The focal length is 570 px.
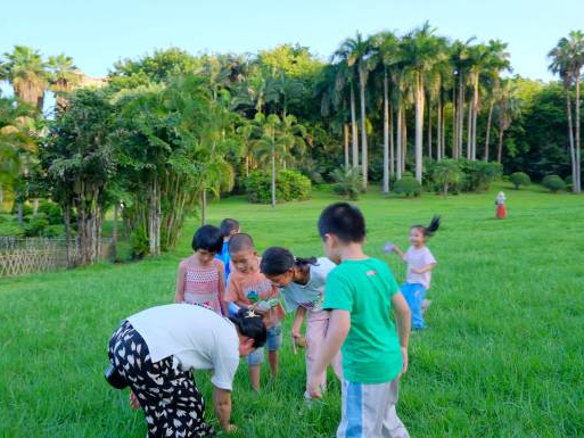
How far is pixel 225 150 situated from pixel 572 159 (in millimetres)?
39847

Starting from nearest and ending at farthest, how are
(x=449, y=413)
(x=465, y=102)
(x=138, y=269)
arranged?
1. (x=449, y=413)
2. (x=138, y=269)
3. (x=465, y=102)

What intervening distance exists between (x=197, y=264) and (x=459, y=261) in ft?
27.3

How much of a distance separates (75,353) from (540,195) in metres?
45.6

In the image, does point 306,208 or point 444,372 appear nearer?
point 444,372

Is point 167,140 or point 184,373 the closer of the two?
point 184,373

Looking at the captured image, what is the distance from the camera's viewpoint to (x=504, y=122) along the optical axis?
55.4 m

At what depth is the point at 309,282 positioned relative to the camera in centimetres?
414

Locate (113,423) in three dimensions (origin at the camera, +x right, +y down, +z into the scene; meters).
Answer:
(-1.17, 1.34, 3.68)

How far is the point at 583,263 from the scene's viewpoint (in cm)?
1099

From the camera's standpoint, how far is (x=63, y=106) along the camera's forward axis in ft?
60.3

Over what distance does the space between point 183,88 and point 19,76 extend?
92.5ft

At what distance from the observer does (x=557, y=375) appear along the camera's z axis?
445 cm

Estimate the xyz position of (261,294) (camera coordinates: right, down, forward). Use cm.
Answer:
(-24, 59, 448)

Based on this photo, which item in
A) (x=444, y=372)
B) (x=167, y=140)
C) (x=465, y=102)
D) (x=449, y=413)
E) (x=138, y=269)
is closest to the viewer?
(x=449, y=413)

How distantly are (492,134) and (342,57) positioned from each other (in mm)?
20122

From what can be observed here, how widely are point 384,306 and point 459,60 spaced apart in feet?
164

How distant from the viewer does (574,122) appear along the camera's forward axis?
54.6 metres

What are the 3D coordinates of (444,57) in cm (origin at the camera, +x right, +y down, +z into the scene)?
(1196, -1269, 4514)

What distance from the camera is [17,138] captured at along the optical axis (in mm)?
16476

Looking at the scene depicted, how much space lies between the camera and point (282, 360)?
200 inches

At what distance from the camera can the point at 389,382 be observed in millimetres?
2948
